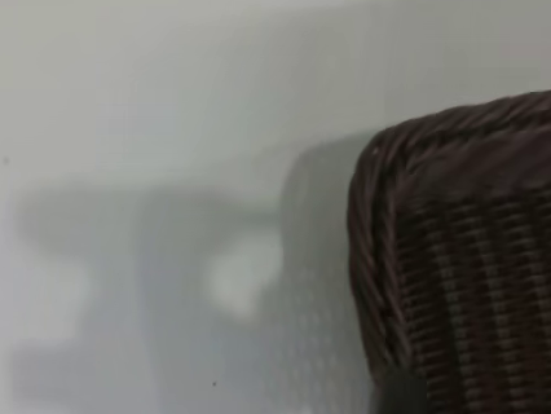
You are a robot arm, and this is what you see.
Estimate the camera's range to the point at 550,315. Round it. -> 37 centimetres
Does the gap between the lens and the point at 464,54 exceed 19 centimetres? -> Yes
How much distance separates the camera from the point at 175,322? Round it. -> 36 centimetres
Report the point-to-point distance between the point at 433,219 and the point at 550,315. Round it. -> 7 centimetres
